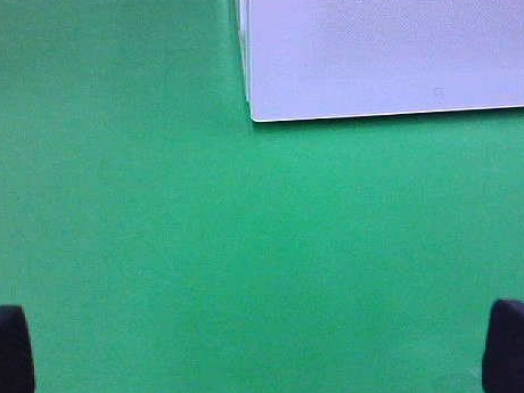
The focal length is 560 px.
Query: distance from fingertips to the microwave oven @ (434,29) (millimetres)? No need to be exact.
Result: 424
